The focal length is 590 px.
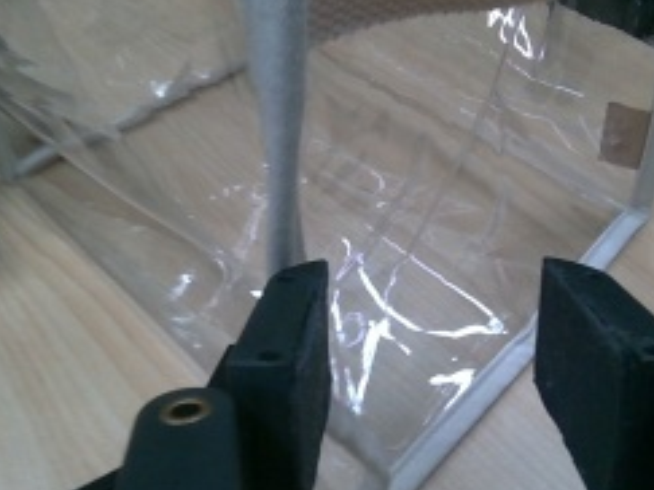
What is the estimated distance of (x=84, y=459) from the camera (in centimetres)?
19.9

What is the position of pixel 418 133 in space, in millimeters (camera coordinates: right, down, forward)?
(51, -61, 318)

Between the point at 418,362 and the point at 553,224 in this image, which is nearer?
the point at 418,362

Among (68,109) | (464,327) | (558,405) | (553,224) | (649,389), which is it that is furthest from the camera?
(68,109)

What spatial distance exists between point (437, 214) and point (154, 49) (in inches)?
8.81

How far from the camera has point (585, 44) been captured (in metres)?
0.383

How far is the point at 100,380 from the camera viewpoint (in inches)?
8.66

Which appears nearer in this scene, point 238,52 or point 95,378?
point 95,378

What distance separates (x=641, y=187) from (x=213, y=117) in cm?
22.4

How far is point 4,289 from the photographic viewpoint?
0.830 ft

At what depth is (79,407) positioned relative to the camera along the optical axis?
8.38 inches

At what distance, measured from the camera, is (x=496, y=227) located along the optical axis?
266 millimetres

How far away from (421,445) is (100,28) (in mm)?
351

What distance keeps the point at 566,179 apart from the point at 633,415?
24.2 cm

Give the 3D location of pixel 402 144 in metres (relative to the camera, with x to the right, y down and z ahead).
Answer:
(0.041, -0.054, 0.312)

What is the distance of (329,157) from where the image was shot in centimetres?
30.5

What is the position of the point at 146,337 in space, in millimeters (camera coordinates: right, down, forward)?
(-69, 36, 232)

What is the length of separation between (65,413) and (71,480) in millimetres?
26

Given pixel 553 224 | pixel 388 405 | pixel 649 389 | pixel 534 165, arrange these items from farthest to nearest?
pixel 534 165 > pixel 553 224 > pixel 388 405 > pixel 649 389

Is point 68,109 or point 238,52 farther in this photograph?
point 238,52

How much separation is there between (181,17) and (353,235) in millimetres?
240

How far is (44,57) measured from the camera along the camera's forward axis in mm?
384

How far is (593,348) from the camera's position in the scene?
0.076m
